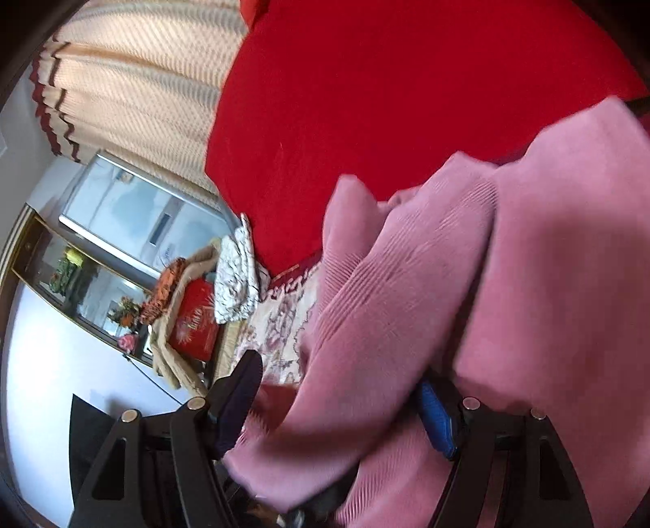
- Give me the range from the camera to the pink garment seen at (447,305). In mm, please. Leave out the unit.
= 91
- Let me check the distance from the red box seen at (195,325) to the pink garment seen at (447,305). In mm, please. Leave out the unit.
= 941
- What is the distance between the spot at pixel (155,271) and the cabinet seen at (134,219), measured point to point in mm? Leave out the unit.
= 321
- What is the distance between the spot at pixel (148,156) and the spot at pixel (288,436), measured point to point in mm? Leave out the unit.
= 1495
- The spot at pixel (382,120) to the spot at pixel (381,389), how far in mm? Leave out the unit.
= 340
